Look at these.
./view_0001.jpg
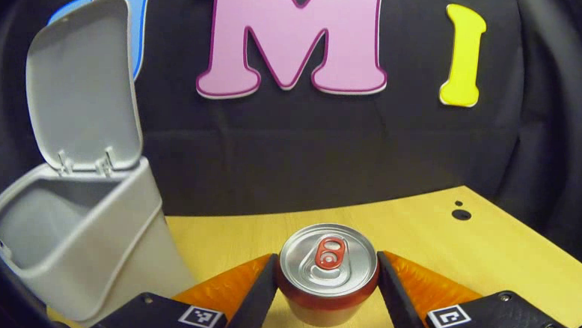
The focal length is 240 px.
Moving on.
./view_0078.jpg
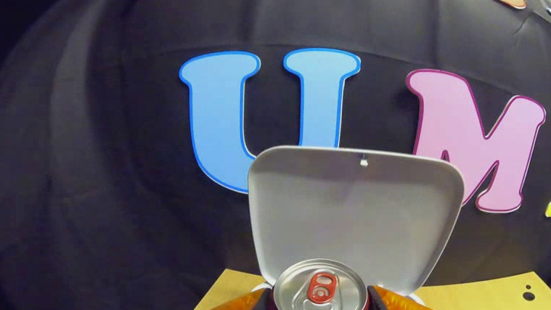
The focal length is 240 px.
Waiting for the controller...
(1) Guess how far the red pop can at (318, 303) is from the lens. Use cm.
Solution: 10.4 centimetres
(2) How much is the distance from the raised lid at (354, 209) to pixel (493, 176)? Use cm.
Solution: 40.2 centimetres
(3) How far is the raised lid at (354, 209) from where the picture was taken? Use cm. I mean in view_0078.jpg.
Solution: 18.0 centimetres
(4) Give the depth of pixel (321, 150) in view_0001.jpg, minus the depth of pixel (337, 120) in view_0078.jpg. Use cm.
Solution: 10.2 centimetres
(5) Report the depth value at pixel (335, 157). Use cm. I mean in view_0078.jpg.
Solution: 16.7 centimetres
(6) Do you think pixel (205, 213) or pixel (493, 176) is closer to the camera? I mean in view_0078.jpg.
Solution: pixel (493, 176)
